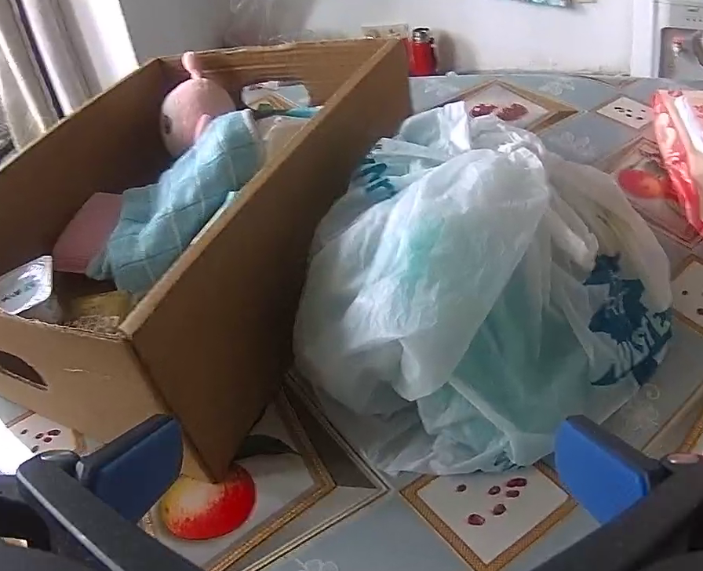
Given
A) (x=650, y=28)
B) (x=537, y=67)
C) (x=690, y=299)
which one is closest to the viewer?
(x=690, y=299)

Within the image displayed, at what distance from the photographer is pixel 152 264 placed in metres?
0.429

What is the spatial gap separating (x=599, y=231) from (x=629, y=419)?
0.383 feet

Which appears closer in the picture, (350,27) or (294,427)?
(294,427)

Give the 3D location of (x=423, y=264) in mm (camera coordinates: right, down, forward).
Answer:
(34, -10, 276)

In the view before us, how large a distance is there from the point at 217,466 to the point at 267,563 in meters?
0.063

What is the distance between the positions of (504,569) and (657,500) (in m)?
0.203

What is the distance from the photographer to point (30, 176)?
470 millimetres

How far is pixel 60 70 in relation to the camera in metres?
1.597

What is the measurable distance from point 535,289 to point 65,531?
10.09 inches

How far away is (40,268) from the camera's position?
397 mm

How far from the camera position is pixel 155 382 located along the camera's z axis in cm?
25.4

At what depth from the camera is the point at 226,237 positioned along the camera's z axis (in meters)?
0.298

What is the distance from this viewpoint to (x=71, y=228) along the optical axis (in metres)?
0.481

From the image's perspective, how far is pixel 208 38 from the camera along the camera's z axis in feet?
6.406

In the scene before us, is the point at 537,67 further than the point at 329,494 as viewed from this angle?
Yes

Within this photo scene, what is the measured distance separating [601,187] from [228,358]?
254 millimetres

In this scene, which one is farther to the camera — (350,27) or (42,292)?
(350,27)

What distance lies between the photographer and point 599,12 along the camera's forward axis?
66.38 inches

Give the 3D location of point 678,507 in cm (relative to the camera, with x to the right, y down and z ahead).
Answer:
(4.6, 3.2, 7.0)

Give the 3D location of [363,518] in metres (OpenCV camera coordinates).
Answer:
(0.006, 0.116, 0.279)

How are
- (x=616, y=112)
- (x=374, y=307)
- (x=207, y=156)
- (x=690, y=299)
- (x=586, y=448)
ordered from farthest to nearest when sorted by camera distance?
(x=616, y=112) → (x=207, y=156) → (x=690, y=299) → (x=374, y=307) → (x=586, y=448)

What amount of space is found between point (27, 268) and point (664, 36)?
1.734m
